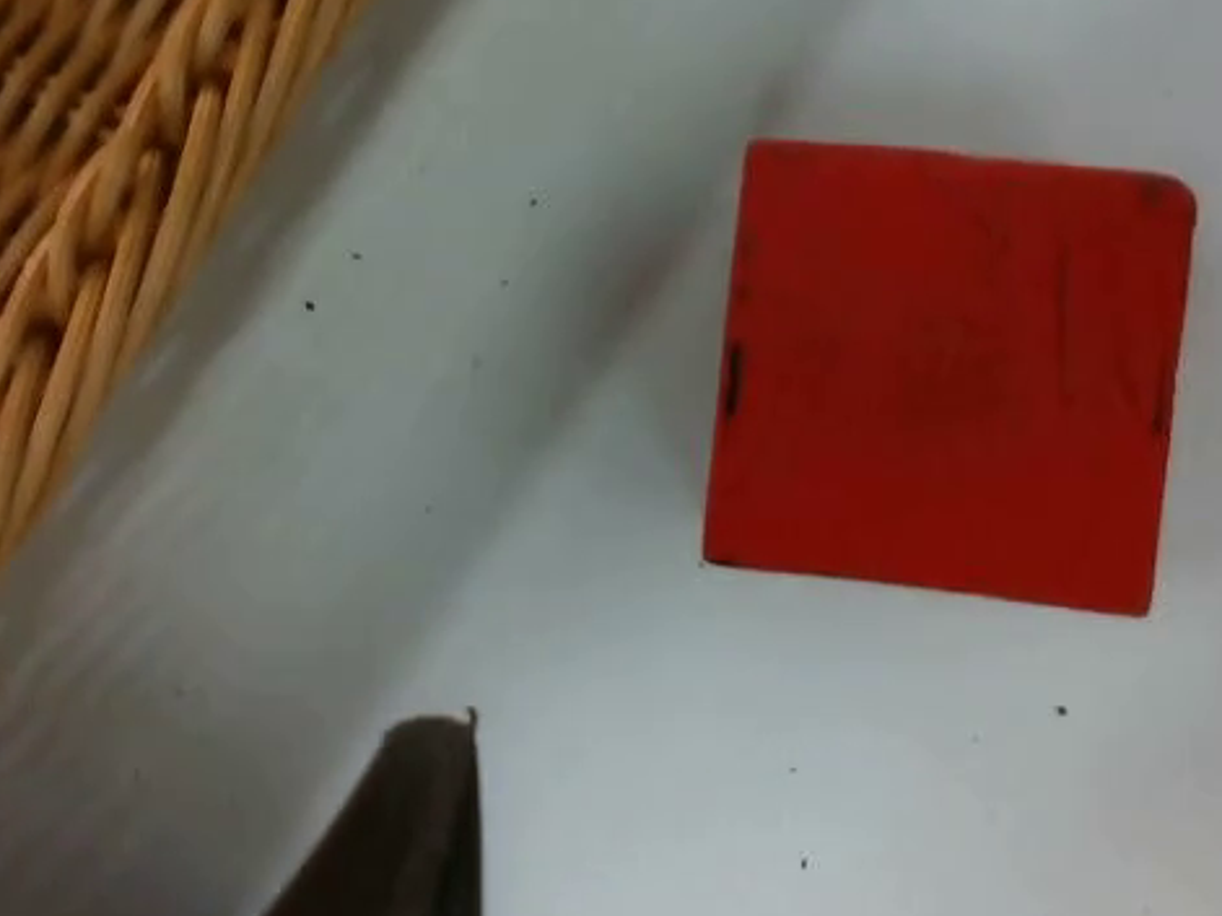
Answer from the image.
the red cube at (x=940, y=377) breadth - 48 mm
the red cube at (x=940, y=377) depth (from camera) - 174 mm
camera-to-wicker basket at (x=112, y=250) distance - 172 mm
